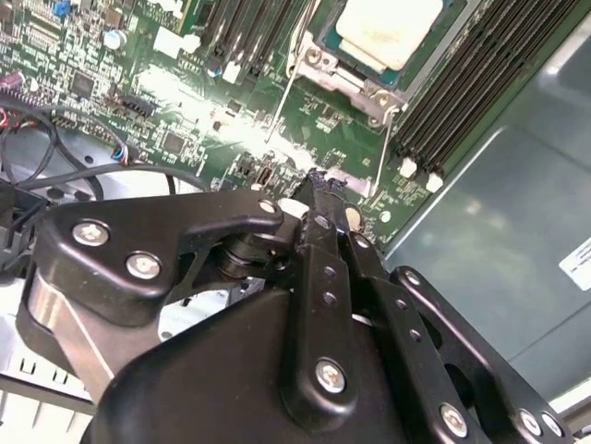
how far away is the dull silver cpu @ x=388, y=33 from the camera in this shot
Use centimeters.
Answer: Approximately 19 cm.
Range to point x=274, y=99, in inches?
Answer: 8 in, roughly.
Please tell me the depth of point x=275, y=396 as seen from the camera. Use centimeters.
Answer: 6 cm.
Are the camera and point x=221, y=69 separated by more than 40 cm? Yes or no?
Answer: no
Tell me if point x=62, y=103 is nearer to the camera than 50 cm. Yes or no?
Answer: yes
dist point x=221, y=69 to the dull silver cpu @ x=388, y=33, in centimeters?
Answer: They're about 9 cm apart.
